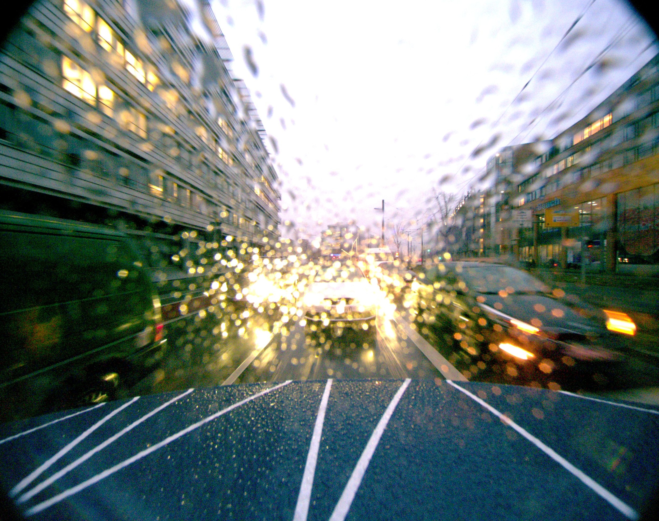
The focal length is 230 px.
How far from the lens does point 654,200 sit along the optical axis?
27473mm

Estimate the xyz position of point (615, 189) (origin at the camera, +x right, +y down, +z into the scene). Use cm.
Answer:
(3847, -994, 3130)

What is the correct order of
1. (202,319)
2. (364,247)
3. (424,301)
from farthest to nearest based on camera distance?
(364,247)
(202,319)
(424,301)

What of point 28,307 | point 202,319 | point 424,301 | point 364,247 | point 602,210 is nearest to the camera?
point 28,307

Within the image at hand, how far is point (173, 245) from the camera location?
744 inches

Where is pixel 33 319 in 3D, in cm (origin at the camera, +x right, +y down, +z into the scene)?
(-203, 39, 158)

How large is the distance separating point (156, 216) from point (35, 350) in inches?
657

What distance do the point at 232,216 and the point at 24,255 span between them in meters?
28.8

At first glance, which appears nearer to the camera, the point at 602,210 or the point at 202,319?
the point at 202,319

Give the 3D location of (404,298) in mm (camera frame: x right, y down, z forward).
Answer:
(3267, 1535, 10195)

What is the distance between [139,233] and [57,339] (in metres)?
17.0

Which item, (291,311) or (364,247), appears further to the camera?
(364,247)

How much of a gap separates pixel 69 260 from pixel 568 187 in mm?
57129

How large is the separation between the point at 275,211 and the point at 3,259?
2084 inches

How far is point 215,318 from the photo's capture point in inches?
272

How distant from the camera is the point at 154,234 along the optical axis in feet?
53.1

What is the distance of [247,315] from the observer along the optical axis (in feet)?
23.3

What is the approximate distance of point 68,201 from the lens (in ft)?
33.3

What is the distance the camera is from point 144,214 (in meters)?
14.1

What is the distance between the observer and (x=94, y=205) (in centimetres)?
1123

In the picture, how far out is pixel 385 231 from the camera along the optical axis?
103 feet

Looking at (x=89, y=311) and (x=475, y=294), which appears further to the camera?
(x=475, y=294)

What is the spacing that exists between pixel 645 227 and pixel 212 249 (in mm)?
49183
